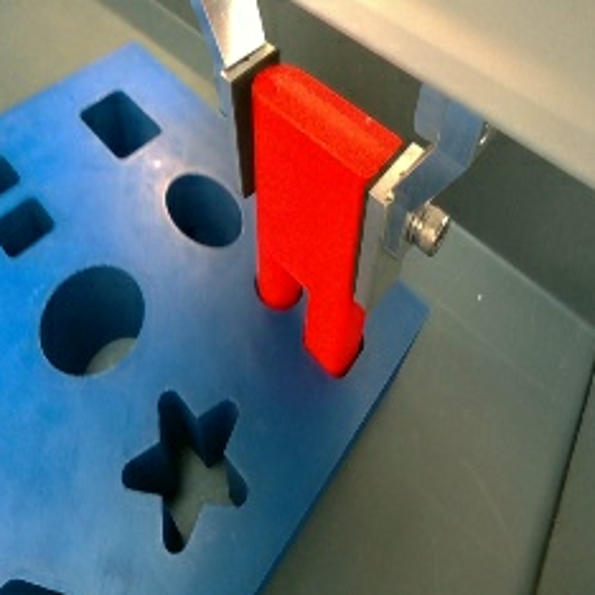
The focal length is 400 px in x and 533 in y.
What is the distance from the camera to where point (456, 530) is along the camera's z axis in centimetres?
19.3

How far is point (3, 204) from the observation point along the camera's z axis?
18.9cm

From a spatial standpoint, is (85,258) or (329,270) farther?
(85,258)

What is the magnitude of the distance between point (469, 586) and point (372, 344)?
0.10 meters

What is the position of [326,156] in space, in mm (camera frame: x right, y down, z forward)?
(8, -30, 113)

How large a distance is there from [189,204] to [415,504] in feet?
0.56

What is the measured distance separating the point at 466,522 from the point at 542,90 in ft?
0.58

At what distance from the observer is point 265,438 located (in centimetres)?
15.3

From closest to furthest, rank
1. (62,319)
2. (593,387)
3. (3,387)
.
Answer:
1. (3,387)
2. (62,319)
3. (593,387)

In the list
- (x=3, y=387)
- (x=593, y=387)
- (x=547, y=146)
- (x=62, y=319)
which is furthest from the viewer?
(x=593, y=387)

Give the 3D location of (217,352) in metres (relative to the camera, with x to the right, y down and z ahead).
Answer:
(-0.034, 0.017, 0.167)

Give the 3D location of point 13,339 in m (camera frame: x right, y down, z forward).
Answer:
(-0.117, 0.013, 0.160)

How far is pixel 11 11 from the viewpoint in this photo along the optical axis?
347 millimetres

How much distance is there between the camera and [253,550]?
0.14m

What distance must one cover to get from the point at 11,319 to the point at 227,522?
0.369ft

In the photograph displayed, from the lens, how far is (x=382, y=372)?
0.17 metres

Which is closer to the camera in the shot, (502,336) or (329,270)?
(329,270)

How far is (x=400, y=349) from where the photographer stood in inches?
7.00

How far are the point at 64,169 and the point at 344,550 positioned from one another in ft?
0.66

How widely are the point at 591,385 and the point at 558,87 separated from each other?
230mm

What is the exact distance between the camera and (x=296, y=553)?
0.18m

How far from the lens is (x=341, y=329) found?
147 millimetres
